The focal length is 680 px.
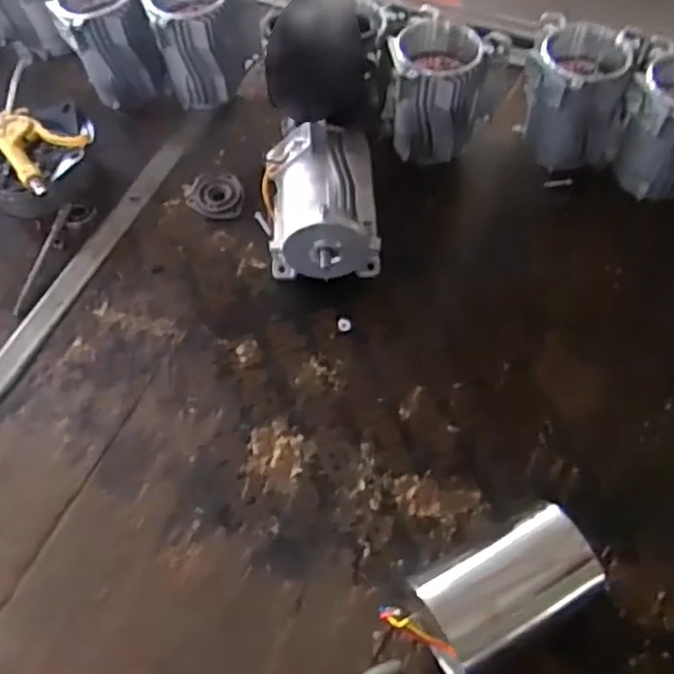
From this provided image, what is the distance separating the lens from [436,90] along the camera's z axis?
0.75 metres

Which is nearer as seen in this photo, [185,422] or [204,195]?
[185,422]

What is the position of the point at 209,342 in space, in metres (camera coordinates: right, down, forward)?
(-0.135, 0.006, 0.724)

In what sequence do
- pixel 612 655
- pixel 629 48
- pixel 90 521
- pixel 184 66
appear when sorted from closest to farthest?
1. pixel 612 655
2. pixel 90 521
3. pixel 629 48
4. pixel 184 66

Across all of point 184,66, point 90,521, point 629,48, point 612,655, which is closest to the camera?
point 612,655

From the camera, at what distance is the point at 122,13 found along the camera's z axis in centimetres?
81.6

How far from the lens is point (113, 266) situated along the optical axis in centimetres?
77.8

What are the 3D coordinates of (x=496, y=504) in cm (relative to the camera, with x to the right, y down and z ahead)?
(14.6, 15.3, 62.6)

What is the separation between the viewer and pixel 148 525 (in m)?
0.63

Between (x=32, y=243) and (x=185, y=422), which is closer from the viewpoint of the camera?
(x=185, y=422)

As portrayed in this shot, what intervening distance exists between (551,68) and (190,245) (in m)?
0.45

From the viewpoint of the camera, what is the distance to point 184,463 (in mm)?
657

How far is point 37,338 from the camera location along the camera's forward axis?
2.393 feet

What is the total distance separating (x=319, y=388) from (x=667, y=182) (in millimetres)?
459

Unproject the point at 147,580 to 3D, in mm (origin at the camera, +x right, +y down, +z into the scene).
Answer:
(-167, 214, 603)

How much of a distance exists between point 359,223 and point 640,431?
343 millimetres

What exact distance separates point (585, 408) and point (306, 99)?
423 millimetres

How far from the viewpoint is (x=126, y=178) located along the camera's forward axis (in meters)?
0.85

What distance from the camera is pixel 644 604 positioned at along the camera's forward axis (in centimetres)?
58.1

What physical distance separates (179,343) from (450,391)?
0.939 feet

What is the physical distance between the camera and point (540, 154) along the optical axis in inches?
33.12

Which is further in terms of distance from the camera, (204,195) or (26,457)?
(204,195)

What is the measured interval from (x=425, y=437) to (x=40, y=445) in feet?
1.22
